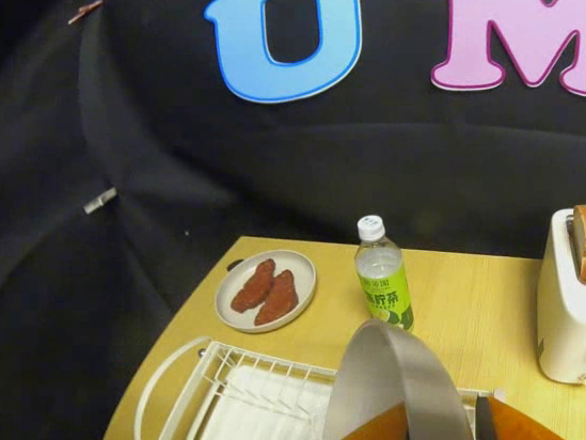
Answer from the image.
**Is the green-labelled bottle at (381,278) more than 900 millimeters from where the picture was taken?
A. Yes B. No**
B

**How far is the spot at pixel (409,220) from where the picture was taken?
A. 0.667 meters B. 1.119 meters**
A

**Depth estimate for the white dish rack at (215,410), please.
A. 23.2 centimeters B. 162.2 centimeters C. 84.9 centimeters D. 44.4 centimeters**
D

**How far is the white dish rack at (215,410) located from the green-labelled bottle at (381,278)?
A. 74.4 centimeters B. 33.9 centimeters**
B

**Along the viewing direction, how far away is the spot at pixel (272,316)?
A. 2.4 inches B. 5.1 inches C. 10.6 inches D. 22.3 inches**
D

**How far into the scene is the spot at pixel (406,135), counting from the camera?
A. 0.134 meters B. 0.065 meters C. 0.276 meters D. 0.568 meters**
D

